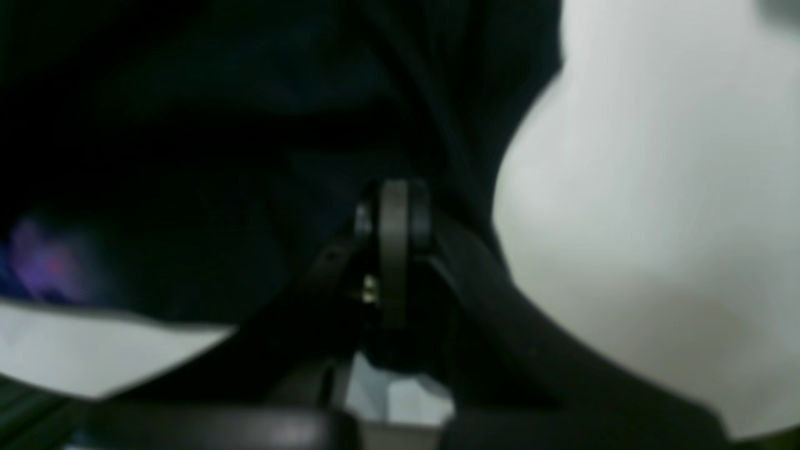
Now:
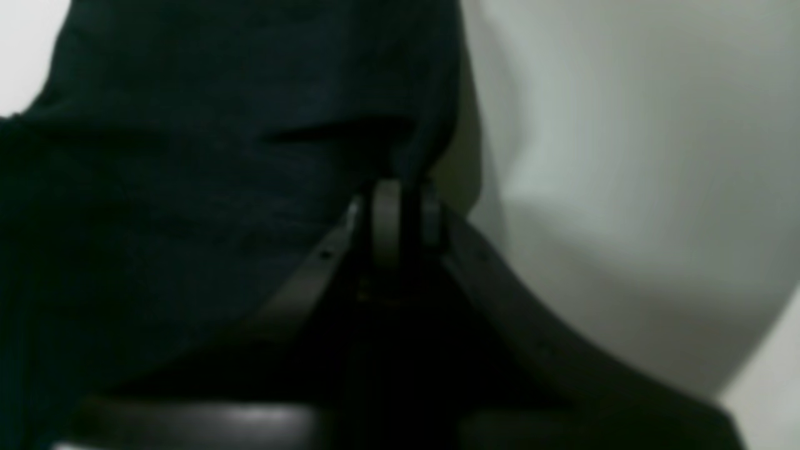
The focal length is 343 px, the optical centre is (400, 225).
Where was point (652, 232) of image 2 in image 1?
out of view
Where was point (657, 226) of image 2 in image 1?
out of view
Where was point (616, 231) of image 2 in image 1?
out of view
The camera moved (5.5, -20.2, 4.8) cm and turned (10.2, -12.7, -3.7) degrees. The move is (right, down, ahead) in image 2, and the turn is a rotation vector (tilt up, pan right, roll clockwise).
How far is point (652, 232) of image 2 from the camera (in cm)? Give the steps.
Match in image 1: out of view, so can't triangulate
Estimated depth ≈ 10.3 cm
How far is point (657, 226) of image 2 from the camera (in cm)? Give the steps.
Match in image 1: out of view, so can't triangulate
Estimated depth ≈ 10.3 cm
